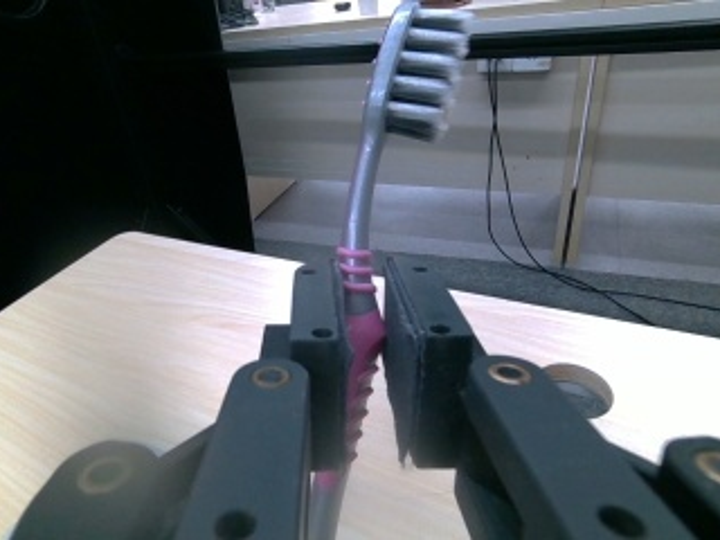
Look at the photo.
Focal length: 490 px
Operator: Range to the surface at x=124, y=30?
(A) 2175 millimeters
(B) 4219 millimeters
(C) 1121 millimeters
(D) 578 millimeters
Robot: C
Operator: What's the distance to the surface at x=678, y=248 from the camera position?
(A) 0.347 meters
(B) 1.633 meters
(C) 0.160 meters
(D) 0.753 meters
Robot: B
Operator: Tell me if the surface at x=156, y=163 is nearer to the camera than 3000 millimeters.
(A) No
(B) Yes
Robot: B
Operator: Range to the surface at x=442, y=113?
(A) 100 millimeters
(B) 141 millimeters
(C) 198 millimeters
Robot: A
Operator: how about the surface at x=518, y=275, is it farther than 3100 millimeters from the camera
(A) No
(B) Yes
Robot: A
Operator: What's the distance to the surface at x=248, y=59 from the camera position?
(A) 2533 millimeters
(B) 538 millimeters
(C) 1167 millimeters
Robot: C
